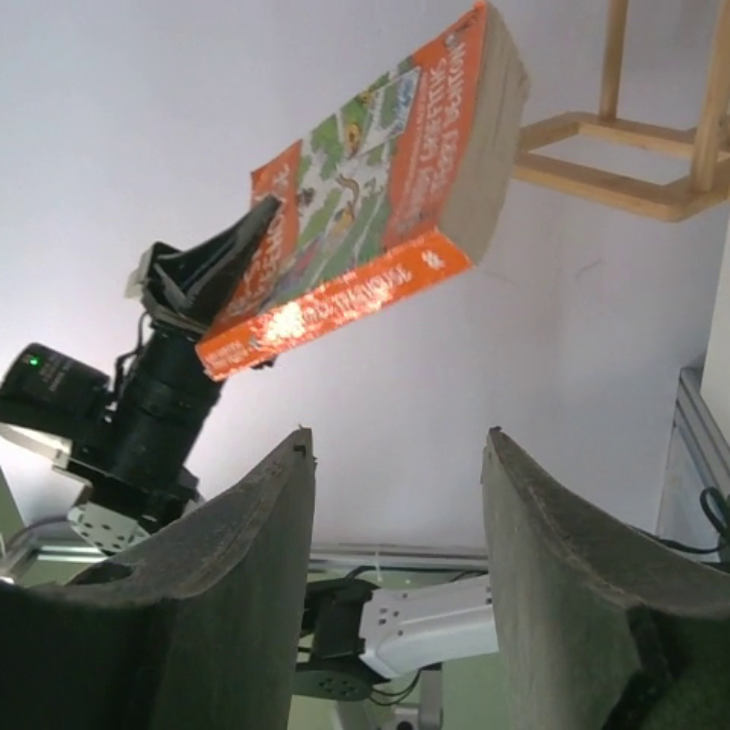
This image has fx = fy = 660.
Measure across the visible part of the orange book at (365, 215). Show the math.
Physical size ≈ 20.2 cm
Edge pixels: (206, 333), (525, 97)
Size in pixels = √((525 − 206)² + (333 − 97)²) = 397 px
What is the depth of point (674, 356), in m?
0.747
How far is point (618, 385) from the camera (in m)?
0.772
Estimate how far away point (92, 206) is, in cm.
73.1
